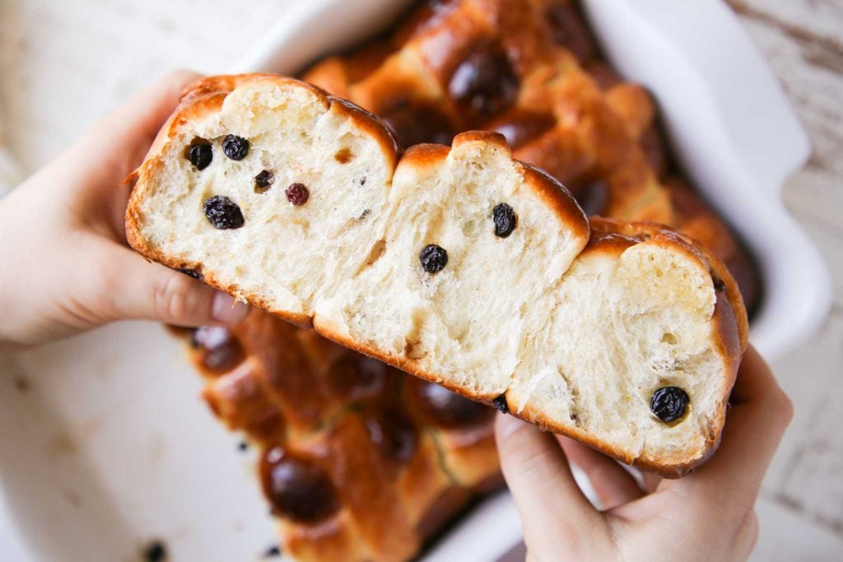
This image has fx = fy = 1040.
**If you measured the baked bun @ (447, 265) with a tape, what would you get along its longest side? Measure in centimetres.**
18.5 centimetres

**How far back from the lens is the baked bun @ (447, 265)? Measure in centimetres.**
31.1 centimetres

